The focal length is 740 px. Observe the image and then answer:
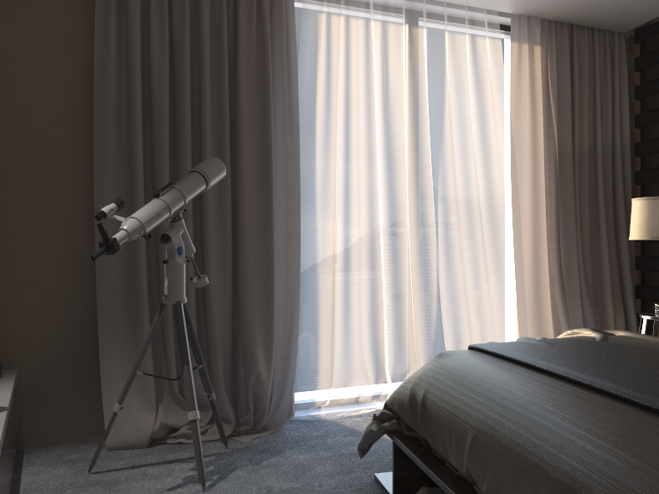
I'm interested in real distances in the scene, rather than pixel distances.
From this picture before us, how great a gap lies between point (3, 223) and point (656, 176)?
3.87m

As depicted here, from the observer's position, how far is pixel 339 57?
14.1ft

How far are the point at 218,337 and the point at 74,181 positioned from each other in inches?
41.9

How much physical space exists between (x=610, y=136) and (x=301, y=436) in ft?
9.65

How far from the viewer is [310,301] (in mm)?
4280

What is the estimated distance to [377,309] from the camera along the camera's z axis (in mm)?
4373

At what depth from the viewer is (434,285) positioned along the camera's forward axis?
4.50 m

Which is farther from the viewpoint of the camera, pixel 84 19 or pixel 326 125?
pixel 326 125

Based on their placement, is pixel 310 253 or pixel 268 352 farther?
pixel 310 253

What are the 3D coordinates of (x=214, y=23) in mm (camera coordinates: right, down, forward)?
(-607, -1201, 4077)

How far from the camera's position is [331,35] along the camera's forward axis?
4.28 m

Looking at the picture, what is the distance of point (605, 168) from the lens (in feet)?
16.3

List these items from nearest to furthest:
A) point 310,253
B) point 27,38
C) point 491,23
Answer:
point 27,38 < point 310,253 < point 491,23

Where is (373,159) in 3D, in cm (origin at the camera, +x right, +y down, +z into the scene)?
(26, -52, 436)

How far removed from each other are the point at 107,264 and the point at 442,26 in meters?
2.41

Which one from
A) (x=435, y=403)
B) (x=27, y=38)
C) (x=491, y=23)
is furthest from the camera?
(x=491, y=23)

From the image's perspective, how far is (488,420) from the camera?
2084mm

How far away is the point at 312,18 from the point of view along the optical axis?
168 inches

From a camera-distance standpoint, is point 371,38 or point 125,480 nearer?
point 125,480

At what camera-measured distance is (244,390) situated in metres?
4.07

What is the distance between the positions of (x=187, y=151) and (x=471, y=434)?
2.37 metres

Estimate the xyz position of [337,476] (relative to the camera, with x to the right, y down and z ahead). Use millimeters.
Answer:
(38, 981, 3194)

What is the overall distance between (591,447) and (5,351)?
307 centimetres
